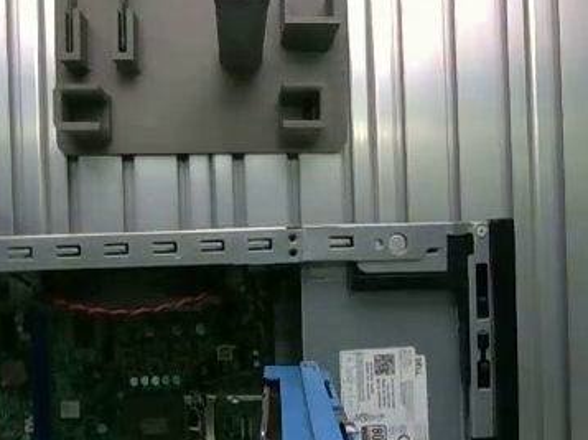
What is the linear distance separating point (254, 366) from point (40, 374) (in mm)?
148

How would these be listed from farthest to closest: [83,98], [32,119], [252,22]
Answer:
[32,119]
[83,98]
[252,22]

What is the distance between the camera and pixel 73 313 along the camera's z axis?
1.457 feet

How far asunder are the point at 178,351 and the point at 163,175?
127 mm

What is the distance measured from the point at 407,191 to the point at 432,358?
0.629ft

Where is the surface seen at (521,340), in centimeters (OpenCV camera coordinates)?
(17.0, 9.1, 48.7)

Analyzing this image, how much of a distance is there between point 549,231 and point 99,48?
356 mm

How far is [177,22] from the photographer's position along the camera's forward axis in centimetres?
47.4

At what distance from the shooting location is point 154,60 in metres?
0.472

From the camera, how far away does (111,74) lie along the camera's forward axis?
468 mm

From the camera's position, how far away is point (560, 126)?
50.1 cm

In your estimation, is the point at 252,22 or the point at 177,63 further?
the point at 177,63

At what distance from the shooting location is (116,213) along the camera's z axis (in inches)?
18.49

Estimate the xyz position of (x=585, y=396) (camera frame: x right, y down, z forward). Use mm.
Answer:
(220, 134, 488)

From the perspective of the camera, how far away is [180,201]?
1.554ft

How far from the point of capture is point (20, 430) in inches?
17.14

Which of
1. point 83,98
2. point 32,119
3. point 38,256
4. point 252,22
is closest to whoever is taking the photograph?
point 38,256

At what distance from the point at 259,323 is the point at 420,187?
0.157m

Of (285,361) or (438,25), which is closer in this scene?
(285,361)

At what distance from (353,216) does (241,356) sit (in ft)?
0.430

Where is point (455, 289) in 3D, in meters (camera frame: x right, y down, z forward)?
(0.079, 0.034, 0.319)

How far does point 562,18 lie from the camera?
0.506 metres
